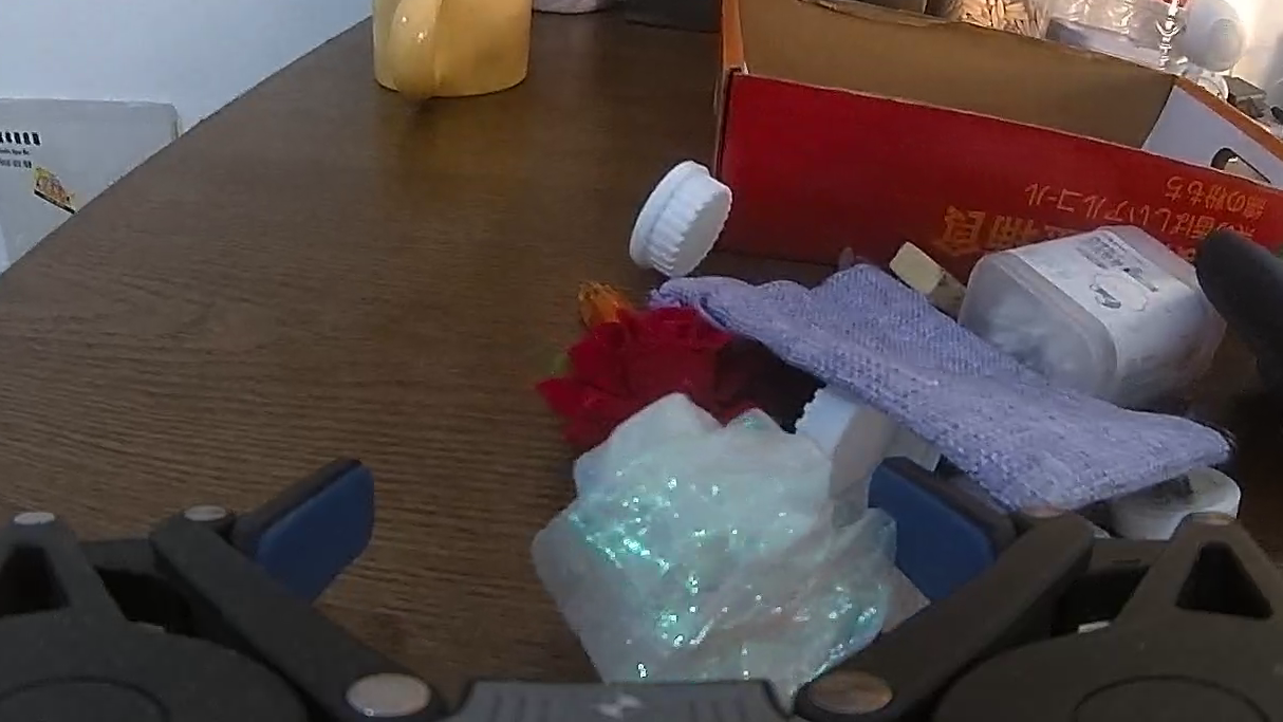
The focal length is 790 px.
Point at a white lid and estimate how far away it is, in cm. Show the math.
Pixel: (682, 217)
Opposite edges: (655, 272), (707, 168)
Span in pixels = sqrt((707 - 655)^2 + (272 - 168)^2) = 116 px
True span: about 4.0 cm
Depth = focal length * true span / span in pixels = 790 * 4.0 / 116 = 27.2 cm
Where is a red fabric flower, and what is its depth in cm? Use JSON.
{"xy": [629, 359], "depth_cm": 18.9}
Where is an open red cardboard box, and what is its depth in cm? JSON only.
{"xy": [999, 190], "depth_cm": 27.0}
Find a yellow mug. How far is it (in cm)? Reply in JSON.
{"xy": [454, 21], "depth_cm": 41.5}
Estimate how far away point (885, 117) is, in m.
0.26
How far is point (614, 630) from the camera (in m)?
0.12
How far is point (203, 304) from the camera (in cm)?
24.7
